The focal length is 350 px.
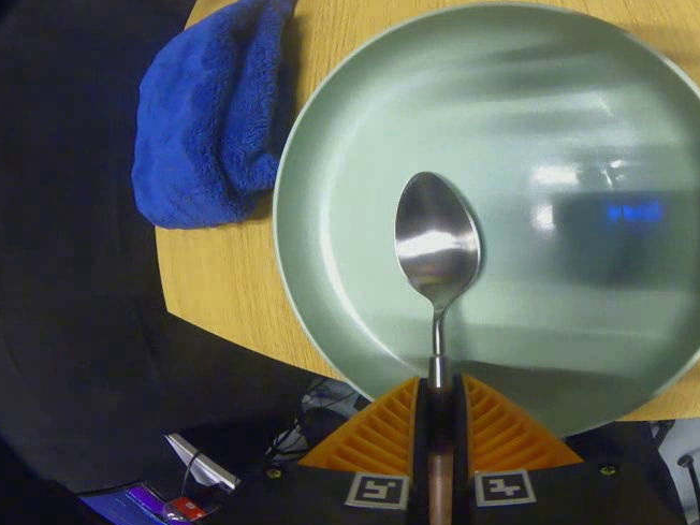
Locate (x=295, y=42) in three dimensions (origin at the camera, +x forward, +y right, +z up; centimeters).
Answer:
(19.9, -5.0, 17.1)

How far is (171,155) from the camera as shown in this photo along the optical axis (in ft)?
0.63

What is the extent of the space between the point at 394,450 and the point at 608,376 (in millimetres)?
89

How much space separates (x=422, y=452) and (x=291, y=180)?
0.480 ft

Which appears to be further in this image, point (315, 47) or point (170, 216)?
point (170, 216)

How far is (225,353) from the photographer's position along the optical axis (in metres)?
0.71

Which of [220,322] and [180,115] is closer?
[180,115]

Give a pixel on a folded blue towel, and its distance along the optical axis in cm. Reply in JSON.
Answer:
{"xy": [212, 118], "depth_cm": 17.2}

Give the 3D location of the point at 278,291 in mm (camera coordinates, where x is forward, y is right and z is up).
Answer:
(233, -48, -22)

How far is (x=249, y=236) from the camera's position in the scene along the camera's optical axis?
244mm

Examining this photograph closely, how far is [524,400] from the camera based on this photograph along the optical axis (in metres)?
0.13

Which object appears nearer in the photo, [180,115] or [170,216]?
[180,115]

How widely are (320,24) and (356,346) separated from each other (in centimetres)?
23.0

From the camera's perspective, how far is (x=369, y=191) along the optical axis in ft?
0.54

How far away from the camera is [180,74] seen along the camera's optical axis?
180 mm

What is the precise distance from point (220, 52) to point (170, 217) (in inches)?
5.44

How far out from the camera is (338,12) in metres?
0.17

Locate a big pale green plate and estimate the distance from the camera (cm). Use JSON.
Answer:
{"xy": [349, 134], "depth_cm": 16.4}

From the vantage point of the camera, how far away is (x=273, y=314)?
9.47 inches
